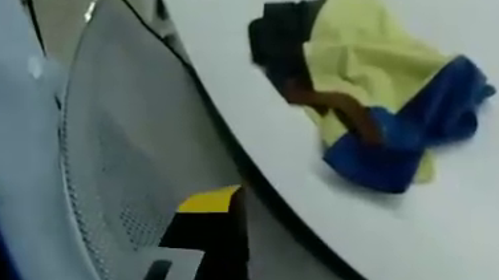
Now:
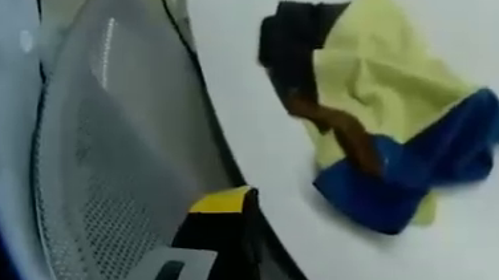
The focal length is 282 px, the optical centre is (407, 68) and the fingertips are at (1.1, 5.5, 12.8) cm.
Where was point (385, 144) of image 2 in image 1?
[381, 114]
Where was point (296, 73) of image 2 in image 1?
[290, 66]
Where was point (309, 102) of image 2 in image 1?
[306, 90]
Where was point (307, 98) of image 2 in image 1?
[303, 87]
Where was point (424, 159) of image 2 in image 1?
[416, 124]
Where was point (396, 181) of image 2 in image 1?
[395, 145]
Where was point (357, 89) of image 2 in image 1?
[347, 72]
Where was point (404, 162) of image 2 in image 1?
[399, 128]
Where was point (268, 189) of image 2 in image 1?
[281, 171]
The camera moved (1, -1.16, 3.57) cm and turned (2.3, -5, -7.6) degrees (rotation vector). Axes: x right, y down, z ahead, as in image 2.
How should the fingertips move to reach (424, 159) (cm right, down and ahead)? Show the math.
In image 1: (416, 124)
Lens distortion: too large to triangulate
Depth: about 23.8 cm
Right of the camera: about 1.5 cm
Down from the camera: about 8.1 cm
From the fingertips = (right, down, depth) - fingertips = (1.5, 8.1, 23.8) - (1.1, 5.5, 12.8) = (0.4, 2.6, 11.0) cm
Would the fingertips close on that exact spot? no
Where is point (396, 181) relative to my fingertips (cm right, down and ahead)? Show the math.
In image 1: (395, 145)
Lens distortion: too large to triangulate
Depth: about 22.3 cm
Right of the camera: about -0.9 cm
Down from the camera: about 9.5 cm
From the fingertips = (right, down, depth) - fingertips = (-0.9, 9.5, 22.3) - (1.1, 5.5, 12.8) = (-2.0, 4.0, 9.5) cm
Would the fingertips close on that exact spot? no
